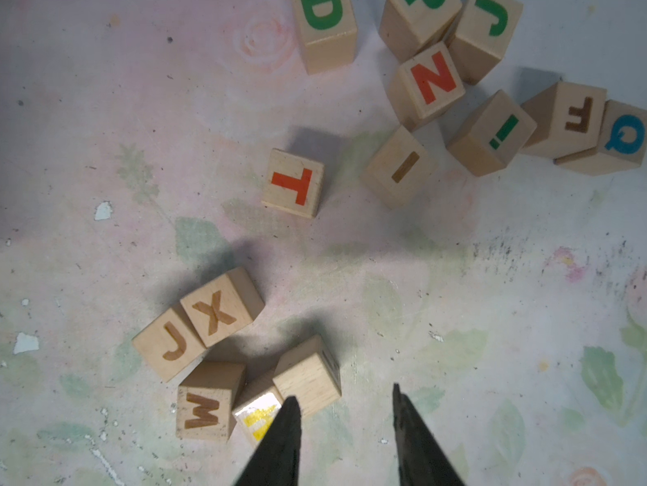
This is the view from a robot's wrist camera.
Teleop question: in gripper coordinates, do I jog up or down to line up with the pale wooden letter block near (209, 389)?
Down.

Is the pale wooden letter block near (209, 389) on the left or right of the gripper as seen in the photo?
Left.

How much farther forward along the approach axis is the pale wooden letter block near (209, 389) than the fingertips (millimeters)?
Approx. 43 mm.

